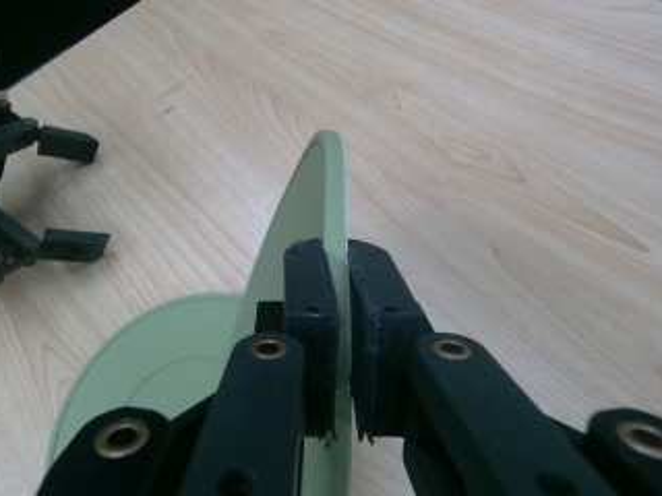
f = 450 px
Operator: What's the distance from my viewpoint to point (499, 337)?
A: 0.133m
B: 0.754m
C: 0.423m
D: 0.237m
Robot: D
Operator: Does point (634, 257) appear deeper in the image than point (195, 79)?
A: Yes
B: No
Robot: B
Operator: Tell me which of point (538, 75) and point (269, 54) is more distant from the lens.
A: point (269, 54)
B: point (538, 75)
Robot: A
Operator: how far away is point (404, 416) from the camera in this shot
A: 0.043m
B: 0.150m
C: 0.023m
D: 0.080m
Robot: D
